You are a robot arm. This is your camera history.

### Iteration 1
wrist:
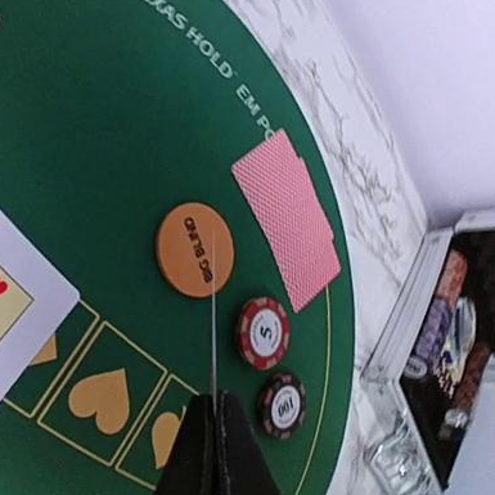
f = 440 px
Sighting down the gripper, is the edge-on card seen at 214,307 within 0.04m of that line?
no
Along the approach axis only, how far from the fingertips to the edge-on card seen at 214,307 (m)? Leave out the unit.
0.114

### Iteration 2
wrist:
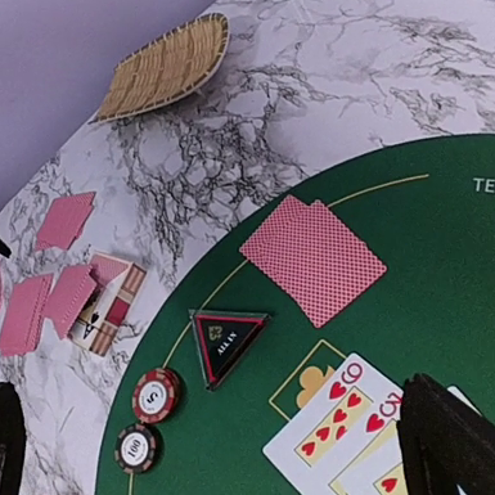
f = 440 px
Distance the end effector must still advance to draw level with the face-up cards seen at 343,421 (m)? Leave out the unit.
0.089

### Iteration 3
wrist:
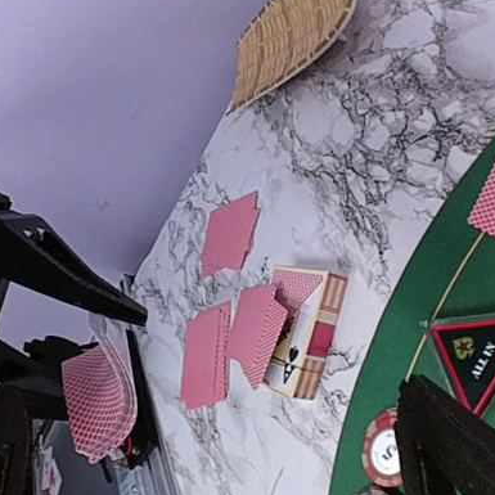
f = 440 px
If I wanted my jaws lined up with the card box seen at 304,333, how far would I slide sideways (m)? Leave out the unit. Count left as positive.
-0.064
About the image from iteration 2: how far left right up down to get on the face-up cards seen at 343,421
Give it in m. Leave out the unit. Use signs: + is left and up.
-0.082, -0.144
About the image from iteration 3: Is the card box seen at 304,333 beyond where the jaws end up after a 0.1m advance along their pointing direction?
yes
